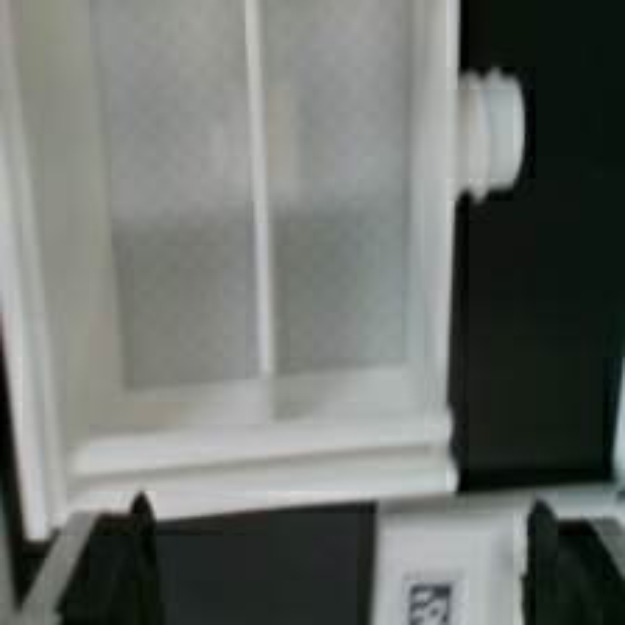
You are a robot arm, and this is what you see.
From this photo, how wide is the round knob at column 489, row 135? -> 2.2 cm
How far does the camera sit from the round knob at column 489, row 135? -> 14.8 cm
